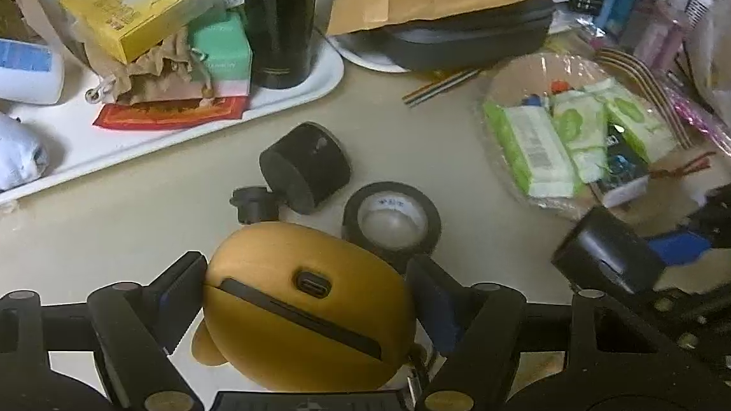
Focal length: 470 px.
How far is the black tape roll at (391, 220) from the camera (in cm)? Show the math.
Actual size ≈ 7.2 cm
Edge pixels: (351, 196), (435, 247)
Size in the image = √((435 − 351)² + (247 − 196)²) = 98 px
Distance from the camera = focal length × actual size ÷ size in the image = 470 × 7.2 ÷ 98 = 34.5 cm
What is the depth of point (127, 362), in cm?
7.0
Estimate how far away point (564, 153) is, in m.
0.356
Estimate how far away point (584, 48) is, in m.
0.512
